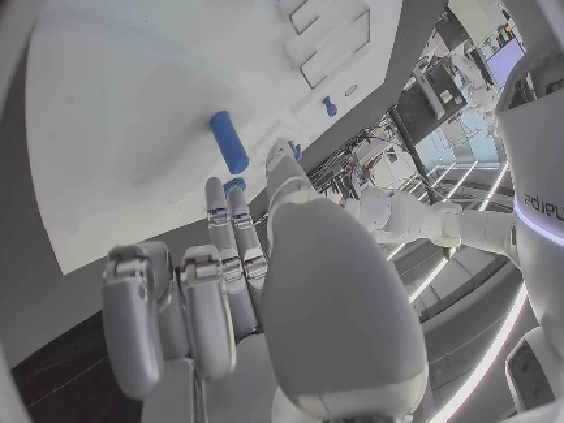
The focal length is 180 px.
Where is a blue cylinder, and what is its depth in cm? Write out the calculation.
Location: (224, 132)
Edges: (216, 114), (242, 171)
Apparent size = √((242 − 216)² + (171 − 114)²) = 63 px
Physical size ≈ 4.3 cm
Distance = focal length × physical size ÷ apparent size = 180 × 4.3 ÷ 63 = 12.3 cm
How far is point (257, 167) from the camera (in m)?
0.287
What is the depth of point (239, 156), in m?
0.117
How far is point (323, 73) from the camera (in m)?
0.133
